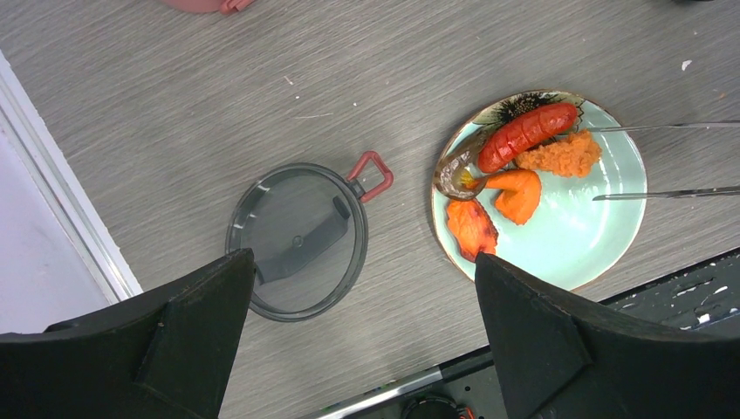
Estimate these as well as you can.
[request] If the top lid seen at 297,236 had been mistakenly moved to exactly where the sausage seen at 528,137 is, which way would it need to go back in the image, right or left?
[reply] Left.
[request] Suppose someone nudged the sausage seen at 528,137 closer to the gripper. In the camera's view, would it shift right or left?
[reply] Left.
[request] If the robot grabbed at the view's centre and missed the plate seen at 576,243, which way should the next attempt move, right or left?
[reply] Right.
[request] Splitting the image down the middle, would the right piece hold more or less of the plate seen at 576,243 than the left piece?
[reply] More.
